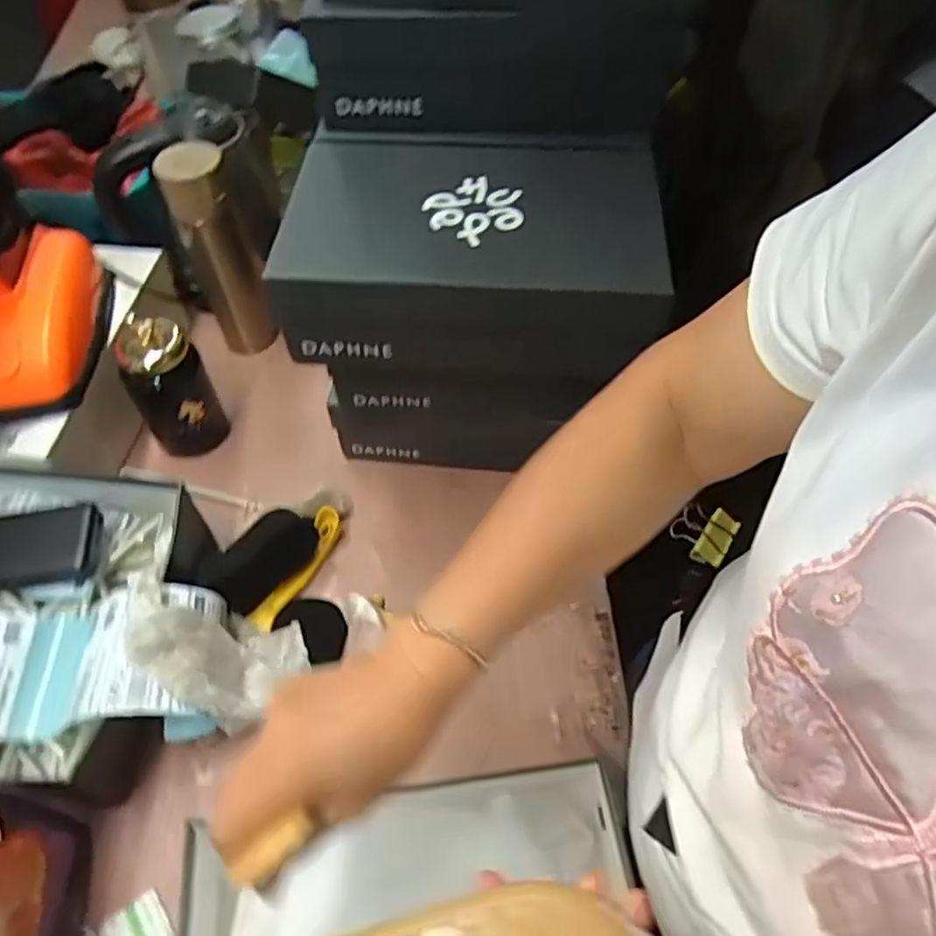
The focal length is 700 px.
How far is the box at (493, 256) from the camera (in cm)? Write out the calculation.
Edge pixels: (268, 256), (671, 274)
True span ≈ 34.2 cm
Apparent span = sqrt((671 - 268)^2 + (274 - 256)^2) = 403 px
Distance = focal length * true span / apparent span = 700 * 34.2 / 403 = 59.4 cm
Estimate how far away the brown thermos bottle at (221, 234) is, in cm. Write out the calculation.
Edge pixels: (180, 142), (257, 353)
True span ≈ 24.5 cm
Apparent span = sqrt((257 - 180)^2 + (353 - 142)^2) = 225 px
Distance = focal length * true span / apparent span = 700 * 24.5 / 225 = 76.2 cm
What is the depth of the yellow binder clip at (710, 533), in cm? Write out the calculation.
Edge pixels: (674, 520), (730, 548)
True span ≈ 4.7 cm
Apparent span = sqrt((730 - 674)^2 + (548 - 520)^2) = 63 px
Distance = focal length * true span / apparent span = 700 * 4.7 / 63 = 52.2 cm
